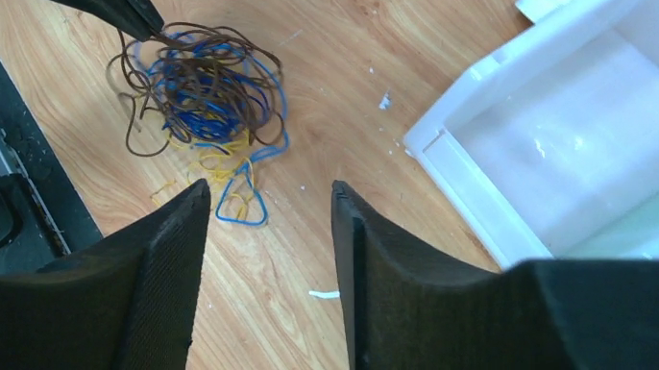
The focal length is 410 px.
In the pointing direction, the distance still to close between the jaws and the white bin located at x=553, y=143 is 9.0 centimeters.
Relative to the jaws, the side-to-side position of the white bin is 18.0 centimeters right.
